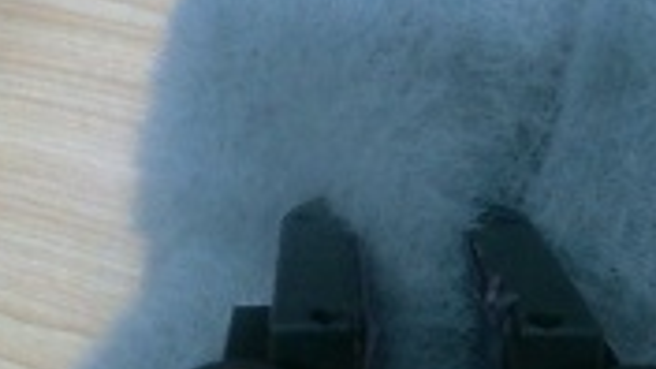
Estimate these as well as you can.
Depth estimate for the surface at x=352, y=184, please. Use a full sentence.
From where the picture was taken, the surface at x=352, y=184 is about 4.5 inches away.
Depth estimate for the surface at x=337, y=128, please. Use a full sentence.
From where the picture was taken, the surface at x=337, y=128 is about 4.8 inches away.
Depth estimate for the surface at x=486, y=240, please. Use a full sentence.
From where the picture was taken, the surface at x=486, y=240 is about 3.7 inches away.
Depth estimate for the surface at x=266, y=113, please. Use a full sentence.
From where the picture was taken, the surface at x=266, y=113 is about 5.1 inches away.
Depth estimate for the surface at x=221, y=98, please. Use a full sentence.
From where the picture was taken, the surface at x=221, y=98 is about 5.3 inches away.
